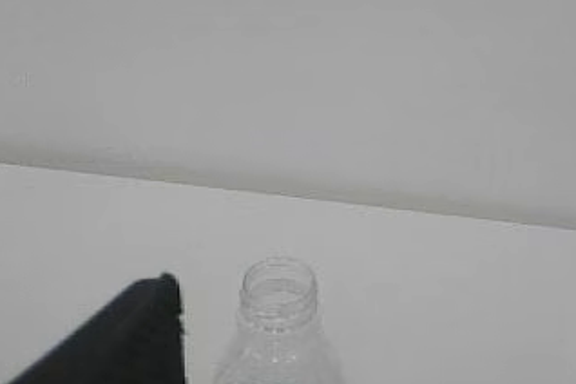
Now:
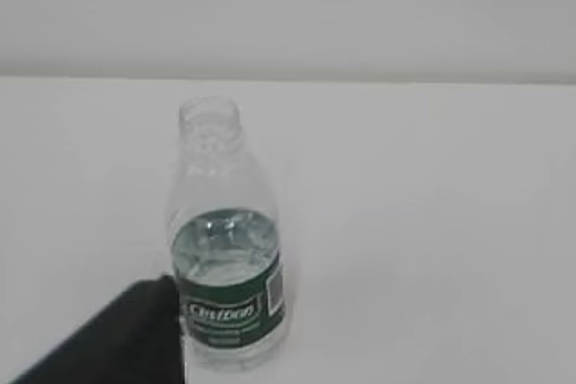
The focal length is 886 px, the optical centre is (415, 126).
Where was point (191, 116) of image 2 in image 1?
[256, 283]
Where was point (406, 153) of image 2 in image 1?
[498, 315]
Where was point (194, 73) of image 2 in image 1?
[262, 192]
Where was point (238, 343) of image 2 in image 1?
out of view
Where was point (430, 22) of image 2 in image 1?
[534, 161]
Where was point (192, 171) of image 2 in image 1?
[248, 353]
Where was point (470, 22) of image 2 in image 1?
out of view
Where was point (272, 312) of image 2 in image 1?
out of view
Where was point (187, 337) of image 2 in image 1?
out of view
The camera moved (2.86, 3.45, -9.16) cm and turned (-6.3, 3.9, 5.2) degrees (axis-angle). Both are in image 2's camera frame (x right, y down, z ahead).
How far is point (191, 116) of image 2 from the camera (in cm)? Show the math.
Same point in image 1: (256, 283)
Lens distortion: small
Corrected for the turn = (256, 283) rotated by (6.3, -3.9, -5.2) degrees = (206, 202)
Parallax in y = 202 - 116 = 86 px
Pixels from centre = 202 - 126 = 76 px
Depth = (focal length * move down - pixels from centre * move ahead) / parallax = (886 * 3.45 - 76 * (-9.16)) / 86 = (3056.7 - (-696.16)) / 86 = 3752.86 / 86 = 43.6 cm
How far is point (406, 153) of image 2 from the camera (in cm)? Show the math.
Same point in image 1: (498, 315)
Lens distortion: small
Corrected for the turn = (498, 315) rotated by (6.3, -3.9, -5.2) degrees = (449, 209)
Parallax in y = 209 - 153 = 56 px
Pixels from centre = 209 - 126 = 83 px
Depth = (focal length * move down - pixels from centre * move ahead) / parallax = (886 * 3.45 - 83 * (-9.16)) / 56 = (3056.7 - (-760.28)) / 56 = 3816.98 / 56 = 68.2 cm
